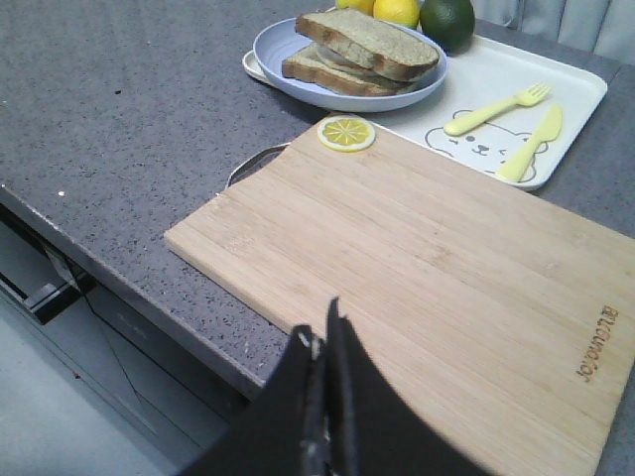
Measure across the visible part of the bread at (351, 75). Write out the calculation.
Actual size ≈ 14.2 cm
Edge pixels: (288, 56), (407, 92)
Size in pixels = √((407 - 288)² + (92 - 56)²) = 124 px
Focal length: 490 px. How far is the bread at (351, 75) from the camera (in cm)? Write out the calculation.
Depth = focal length × actual size / size in pixels = 490 × 14.2 / 124 = 56.1 cm
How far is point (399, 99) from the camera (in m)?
0.50
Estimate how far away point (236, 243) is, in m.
0.39
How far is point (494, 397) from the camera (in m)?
0.30
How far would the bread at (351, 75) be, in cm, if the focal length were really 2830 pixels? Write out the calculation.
Depth = focal length × actual size / size in pixels = 2830 × 14.2 / 124 = 324.1 cm
